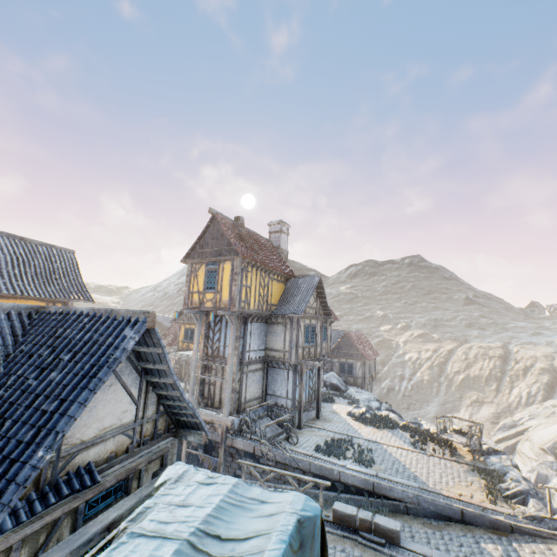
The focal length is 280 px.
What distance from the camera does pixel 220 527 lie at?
454cm

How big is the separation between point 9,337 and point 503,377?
65.4 metres

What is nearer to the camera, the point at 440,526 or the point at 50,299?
the point at 440,526

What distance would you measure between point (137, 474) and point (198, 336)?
12046 mm

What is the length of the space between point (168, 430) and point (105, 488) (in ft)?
6.50

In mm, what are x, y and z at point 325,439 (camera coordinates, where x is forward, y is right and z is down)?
(15445, 2631, 8953)

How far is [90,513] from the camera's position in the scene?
15.6 ft

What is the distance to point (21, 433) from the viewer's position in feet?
12.6

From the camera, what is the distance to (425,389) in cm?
5072

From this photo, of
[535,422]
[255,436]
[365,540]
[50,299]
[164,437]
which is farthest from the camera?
[535,422]

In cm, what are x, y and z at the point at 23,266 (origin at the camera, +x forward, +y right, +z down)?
(1340, -1229, -57)

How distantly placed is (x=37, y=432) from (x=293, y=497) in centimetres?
438

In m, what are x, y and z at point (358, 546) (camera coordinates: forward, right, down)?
(8.24, 2.36, 7.95)

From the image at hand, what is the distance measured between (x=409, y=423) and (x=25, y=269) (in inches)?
951

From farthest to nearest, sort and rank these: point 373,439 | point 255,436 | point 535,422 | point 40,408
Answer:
point 535,422, point 373,439, point 255,436, point 40,408

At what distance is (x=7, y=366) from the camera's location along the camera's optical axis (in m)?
5.00

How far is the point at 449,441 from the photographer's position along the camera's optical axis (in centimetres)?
1623

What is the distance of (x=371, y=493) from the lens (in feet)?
39.2

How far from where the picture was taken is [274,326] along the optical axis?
1878 centimetres

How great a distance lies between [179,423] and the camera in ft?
23.7

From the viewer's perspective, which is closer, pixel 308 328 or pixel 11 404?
pixel 11 404

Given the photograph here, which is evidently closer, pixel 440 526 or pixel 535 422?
pixel 440 526

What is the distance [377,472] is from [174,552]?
11.7m
